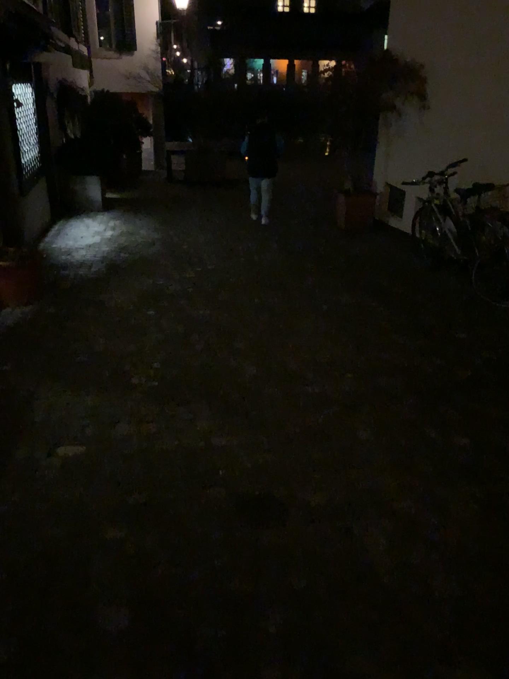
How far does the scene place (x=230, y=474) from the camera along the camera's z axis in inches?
90.4

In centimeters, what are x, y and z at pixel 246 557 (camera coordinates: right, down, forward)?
(-2, 74, 185)

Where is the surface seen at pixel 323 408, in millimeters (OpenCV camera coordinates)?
(359, 391, 2889)

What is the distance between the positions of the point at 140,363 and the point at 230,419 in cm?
86

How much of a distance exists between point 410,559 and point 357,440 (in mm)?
771

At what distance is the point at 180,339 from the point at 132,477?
1.58 m

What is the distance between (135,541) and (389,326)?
2798mm

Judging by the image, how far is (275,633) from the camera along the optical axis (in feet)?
5.16

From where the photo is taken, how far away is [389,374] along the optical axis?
3354mm

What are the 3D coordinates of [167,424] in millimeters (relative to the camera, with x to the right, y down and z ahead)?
(-410, 438, 2674)

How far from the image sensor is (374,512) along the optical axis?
82.3 inches

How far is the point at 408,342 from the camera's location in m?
3.89

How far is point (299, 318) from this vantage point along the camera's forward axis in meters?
4.27

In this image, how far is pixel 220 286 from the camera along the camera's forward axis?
4992 mm

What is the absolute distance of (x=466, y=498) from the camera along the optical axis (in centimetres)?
218

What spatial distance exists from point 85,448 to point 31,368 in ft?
3.32

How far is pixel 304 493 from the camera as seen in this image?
86.2 inches
